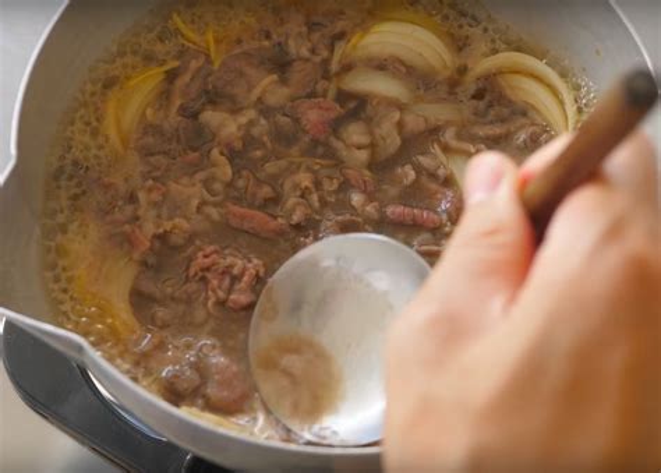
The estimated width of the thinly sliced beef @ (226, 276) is 29 mm.
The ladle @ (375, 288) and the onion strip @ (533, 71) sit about 148 mm from each other.
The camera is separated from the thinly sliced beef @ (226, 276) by 612 mm.
